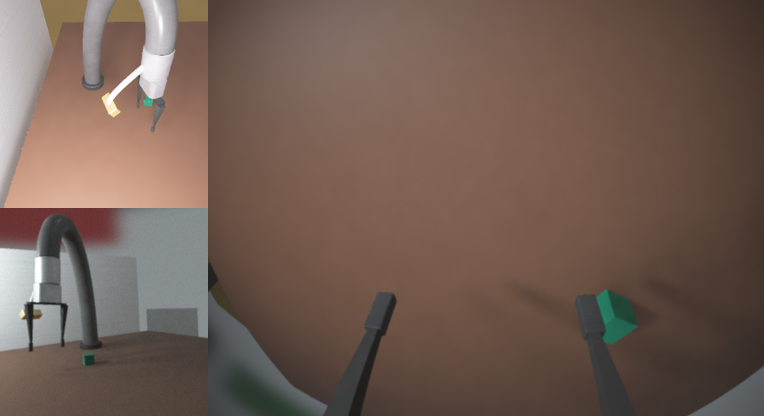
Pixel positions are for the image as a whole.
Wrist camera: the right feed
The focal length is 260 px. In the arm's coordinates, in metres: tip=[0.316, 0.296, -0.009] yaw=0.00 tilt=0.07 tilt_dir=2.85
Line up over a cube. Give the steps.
Cube: pixel (615, 316)
Spot straight below the gripper: (494, 236)
Offset right in the image ≈ 0.086 m
Offset up in the image ≈ -0.046 m
Image right, in the arm's axes = (cos(yaw), sin(yaw)) = (cos(0.00), sin(0.00)) = (1.000, 0.000)
Image up, in the arm's axes = (-sin(yaw), cos(yaw)) = (0.000, 1.000)
Move = offset right × image right + offset up × image up = 0.086 × (1.000, 0.000) + (-0.046) × (0.000, 1.000) = (0.086, -0.046) m
Target = tip + move = (0.316, 0.296) + (0.086, -0.046) = (0.402, 0.250) m
Distance to move = √(0.086² + (-0.046)²) = 0.098 m
Lined up before the move (within 0.02 m)? 0.098 ≥ 0.02, so no
